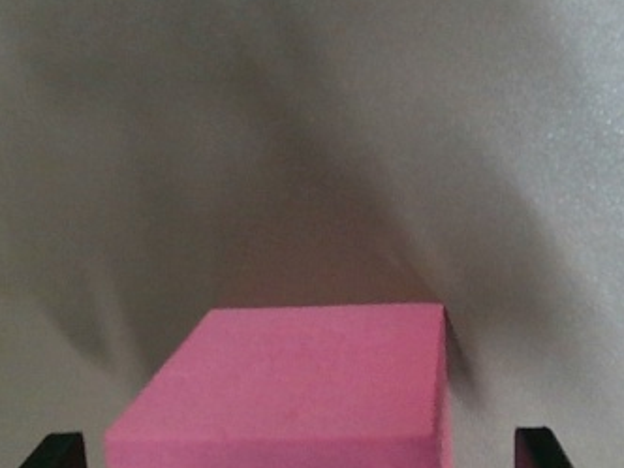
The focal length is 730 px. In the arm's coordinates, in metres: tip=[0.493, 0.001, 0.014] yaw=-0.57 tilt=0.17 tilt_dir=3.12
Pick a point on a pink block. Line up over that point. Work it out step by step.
Pink block: pixel (280, 457)
Spot straight below the gripper: (302, 438)
Offset right in the image ≈ 0.006 m, after correcting for the viewing angle (in raw pixels, the point is left of the landing spot)
Offset up in the image ≈ 0.023 m, after correcting for the viewing angle (in raw pixels, the point is below the landing spot)
Image right, in the arm's axes = (cos(yaw), sin(yaw)) = (cos(-0.57), sin(-0.57)) = (0.842, -0.540)
Image up, in the arm's axes = (-sin(yaw), cos(yaw)) = (0.540, 0.842)
Move = offset right × image right + offset up × image up = 0.006 × (0.842, -0.540) + 0.023 × (0.540, 0.842) = (0.017, 0.016) m
New position = tip + move = (0.493, 0.001) + (0.017, 0.016) = (0.510, 0.017) m
Distance to move = √(0.017² + 0.016²) = 0.023 m
Lined up before moving (within 0.02 m)? 0.023 ≥ 0.02, so no
